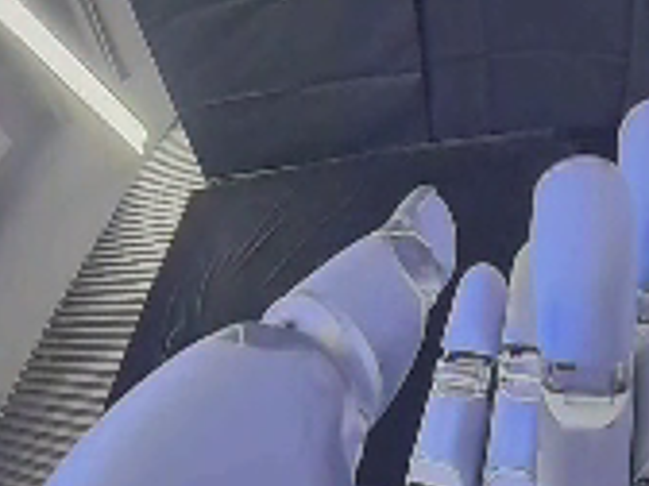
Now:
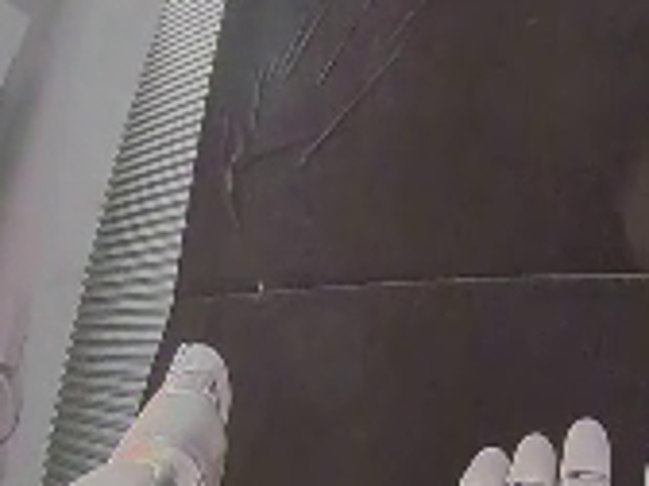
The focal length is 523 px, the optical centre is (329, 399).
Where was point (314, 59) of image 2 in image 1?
[260, 266]
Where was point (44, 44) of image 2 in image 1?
[16, 174]
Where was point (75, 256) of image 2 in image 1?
out of view
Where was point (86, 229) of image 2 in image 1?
[15, 364]
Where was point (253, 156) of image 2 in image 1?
[187, 340]
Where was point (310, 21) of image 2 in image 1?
[263, 231]
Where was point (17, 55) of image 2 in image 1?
out of view
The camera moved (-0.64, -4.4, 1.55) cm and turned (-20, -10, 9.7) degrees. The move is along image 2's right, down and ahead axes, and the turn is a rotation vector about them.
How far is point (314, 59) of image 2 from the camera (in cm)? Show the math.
Same point in image 1: (260, 266)
Lens distortion: too large to triangulate
Depth: about 110.7 cm
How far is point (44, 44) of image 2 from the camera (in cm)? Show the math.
Same point in image 1: (16, 174)
Lens distortion: too large to triangulate
Depth: about 172.6 cm
